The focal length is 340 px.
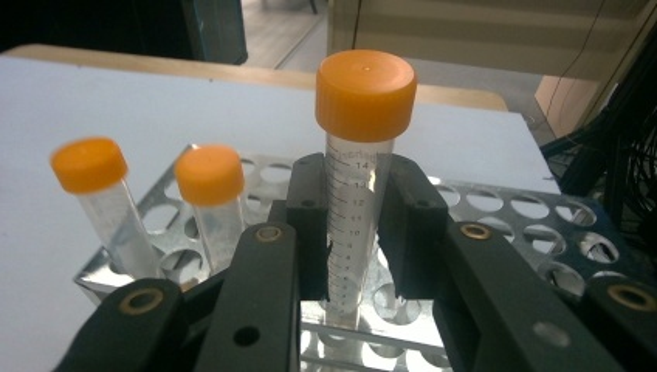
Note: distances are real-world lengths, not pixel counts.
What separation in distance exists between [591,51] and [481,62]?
0.386 metres

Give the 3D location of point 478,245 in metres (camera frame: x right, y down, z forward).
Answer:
(0.031, 0.013, 0.070)

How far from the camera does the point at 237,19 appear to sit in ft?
6.265

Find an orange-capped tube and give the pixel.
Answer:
[357, 155]

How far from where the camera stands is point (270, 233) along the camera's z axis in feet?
0.248

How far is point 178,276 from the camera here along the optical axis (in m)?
0.134

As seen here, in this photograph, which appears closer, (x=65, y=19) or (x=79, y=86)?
(x=79, y=86)

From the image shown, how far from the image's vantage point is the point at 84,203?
0.120 meters

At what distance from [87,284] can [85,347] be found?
0.377 ft

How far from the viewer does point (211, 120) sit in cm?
37.6

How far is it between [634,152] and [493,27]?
0.681m

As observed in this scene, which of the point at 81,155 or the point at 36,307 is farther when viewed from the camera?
the point at 36,307

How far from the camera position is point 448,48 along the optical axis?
141.8cm

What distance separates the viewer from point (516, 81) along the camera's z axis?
7.012 feet

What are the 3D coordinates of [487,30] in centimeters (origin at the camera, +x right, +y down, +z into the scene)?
(63.6, -62.1, 133.7)

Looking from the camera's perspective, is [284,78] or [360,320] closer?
[360,320]

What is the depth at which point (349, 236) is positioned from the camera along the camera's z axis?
0.088 m

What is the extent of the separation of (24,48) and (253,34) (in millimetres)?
2351
